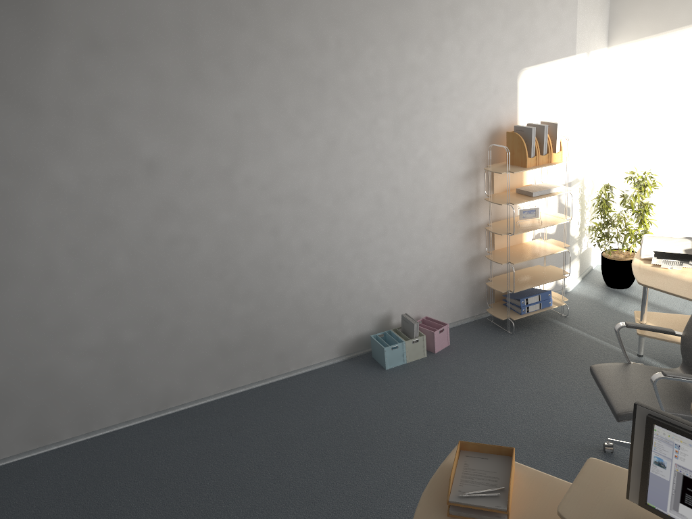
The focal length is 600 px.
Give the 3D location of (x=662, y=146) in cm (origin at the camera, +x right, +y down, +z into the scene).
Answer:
(292, -104, 552)

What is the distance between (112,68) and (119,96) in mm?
164

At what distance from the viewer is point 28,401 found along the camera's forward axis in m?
4.00

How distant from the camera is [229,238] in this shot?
4.23 meters

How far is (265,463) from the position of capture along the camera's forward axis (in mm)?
3778

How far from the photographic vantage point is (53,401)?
4064 millimetres

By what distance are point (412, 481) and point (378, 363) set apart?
4.53ft

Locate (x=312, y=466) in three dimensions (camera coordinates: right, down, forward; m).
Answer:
(-0.21, 1.28, 3.71)

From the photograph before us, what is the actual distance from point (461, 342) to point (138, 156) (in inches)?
114

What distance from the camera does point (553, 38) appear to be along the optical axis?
15.9 ft

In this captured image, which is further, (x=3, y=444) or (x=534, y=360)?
(x=534, y=360)

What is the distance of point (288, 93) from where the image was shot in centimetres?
411

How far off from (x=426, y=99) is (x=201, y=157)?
1750mm

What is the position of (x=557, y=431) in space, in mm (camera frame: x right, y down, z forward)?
(1337, 1089, 3795)

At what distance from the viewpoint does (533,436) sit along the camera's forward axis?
3.77 meters

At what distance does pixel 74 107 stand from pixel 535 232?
3818 mm

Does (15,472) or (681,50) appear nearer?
(15,472)

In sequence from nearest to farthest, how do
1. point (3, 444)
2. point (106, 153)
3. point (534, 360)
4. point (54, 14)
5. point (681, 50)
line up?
1. point (54, 14)
2. point (106, 153)
3. point (3, 444)
4. point (534, 360)
5. point (681, 50)

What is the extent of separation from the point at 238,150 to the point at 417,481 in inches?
94.9

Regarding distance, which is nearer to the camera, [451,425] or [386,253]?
[451,425]

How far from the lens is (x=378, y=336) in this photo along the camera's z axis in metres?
4.80

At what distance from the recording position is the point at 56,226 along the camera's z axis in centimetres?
376

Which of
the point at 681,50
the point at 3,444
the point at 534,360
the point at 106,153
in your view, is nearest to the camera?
the point at 106,153
